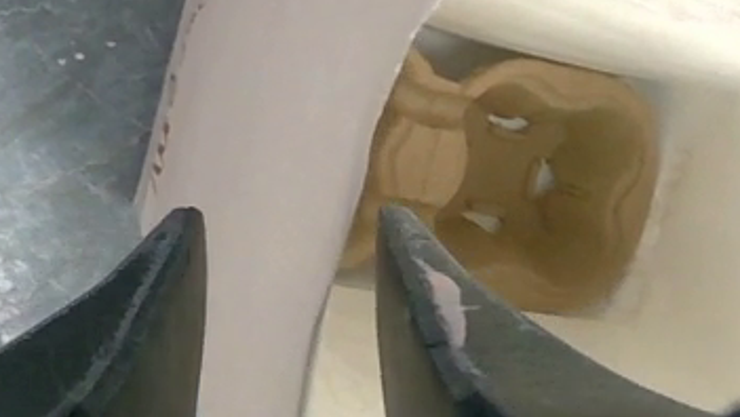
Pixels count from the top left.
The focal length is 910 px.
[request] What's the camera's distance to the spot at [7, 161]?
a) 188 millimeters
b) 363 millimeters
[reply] b)
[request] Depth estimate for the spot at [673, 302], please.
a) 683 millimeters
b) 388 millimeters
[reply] b)
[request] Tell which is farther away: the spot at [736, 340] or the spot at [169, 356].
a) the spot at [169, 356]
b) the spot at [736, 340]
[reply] b)
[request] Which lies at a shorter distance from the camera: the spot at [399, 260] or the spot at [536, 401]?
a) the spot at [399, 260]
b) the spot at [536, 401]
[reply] b)
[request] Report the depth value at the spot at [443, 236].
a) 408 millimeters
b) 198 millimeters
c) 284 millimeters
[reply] a)
